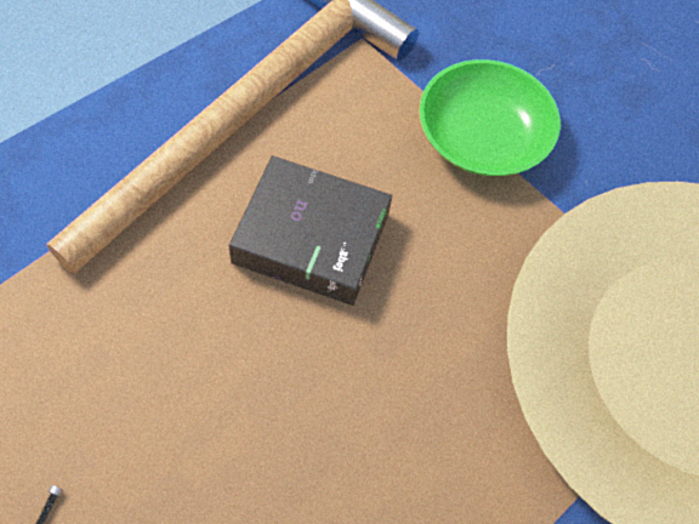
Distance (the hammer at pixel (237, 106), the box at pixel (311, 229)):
11.1 centimeters
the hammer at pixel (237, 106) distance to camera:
59.3 centimeters
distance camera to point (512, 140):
61.8 centimeters
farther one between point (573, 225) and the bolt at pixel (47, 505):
Point (573, 225)
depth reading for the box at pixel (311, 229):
54.9 centimeters
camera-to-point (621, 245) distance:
57.8 centimeters
